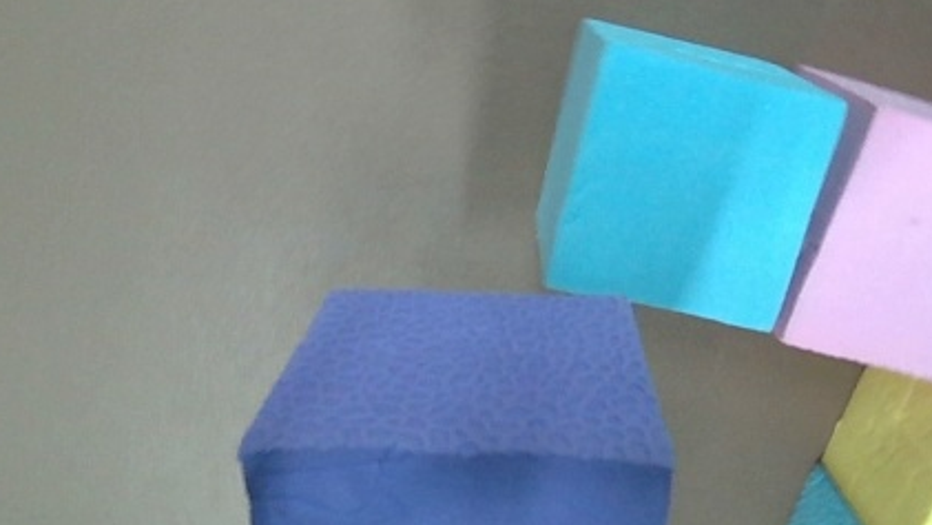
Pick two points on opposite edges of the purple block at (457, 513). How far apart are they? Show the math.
Real size ≈ 5.4 cm
Edges: (253, 513), (665, 513)
Apparent size = 665 - 253 = 412 px
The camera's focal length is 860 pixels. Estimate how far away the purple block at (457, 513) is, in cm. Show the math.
Distance = focal length * real size / apparent size = 860 * 5.4 / 412 = 11.3 cm
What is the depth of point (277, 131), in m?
0.252
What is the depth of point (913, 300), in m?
0.206
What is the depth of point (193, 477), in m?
0.288
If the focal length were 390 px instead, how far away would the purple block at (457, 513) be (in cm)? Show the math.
Distance = focal length * real size / apparent size = 390 * 5.4 / 412 = 5.1 cm
